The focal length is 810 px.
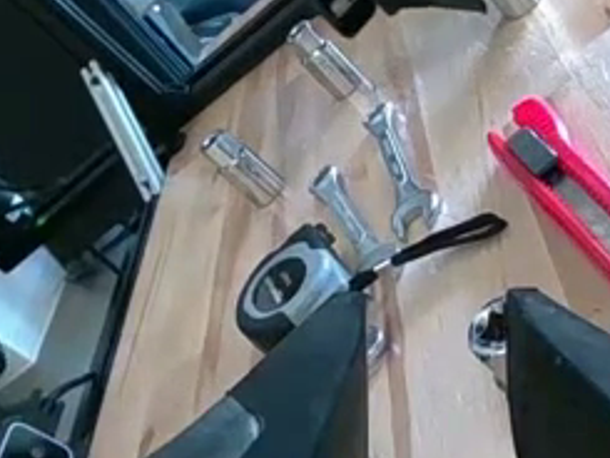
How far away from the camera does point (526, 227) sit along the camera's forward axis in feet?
1.159

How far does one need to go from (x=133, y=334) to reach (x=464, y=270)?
0.966 feet

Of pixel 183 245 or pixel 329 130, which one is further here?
pixel 183 245

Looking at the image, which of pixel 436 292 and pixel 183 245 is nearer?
pixel 436 292

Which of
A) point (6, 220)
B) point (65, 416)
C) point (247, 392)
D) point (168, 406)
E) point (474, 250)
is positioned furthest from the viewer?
point (6, 220)

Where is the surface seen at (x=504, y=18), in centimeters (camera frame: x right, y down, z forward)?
(12.5, -13.2, 49.0)

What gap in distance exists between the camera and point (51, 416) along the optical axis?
0.525 m

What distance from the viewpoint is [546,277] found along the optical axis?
0.326m

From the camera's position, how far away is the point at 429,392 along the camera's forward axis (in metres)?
0.335

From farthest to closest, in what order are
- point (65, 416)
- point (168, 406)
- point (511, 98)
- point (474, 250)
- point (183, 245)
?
point (183, 245), point (65, 416), point (168, 406), point (511, 98), point (474, 250)

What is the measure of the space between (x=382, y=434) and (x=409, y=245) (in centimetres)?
10.8

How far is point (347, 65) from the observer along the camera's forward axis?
22.92 inches

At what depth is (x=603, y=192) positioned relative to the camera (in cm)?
31.5

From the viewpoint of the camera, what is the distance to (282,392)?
76 mm

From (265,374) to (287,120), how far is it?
1.850 ft

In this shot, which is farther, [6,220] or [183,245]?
[6,220]

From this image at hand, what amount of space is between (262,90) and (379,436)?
0.452 m

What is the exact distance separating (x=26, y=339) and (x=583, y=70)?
301.9 centimetres

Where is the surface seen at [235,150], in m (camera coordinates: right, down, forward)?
(-0.046, -0.053, 0.547)

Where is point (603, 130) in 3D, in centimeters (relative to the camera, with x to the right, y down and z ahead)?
(13.7, -4.5, 35.6)

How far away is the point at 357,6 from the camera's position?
1.693 feet

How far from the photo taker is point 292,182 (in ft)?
1.828

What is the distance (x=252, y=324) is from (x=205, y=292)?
147mm
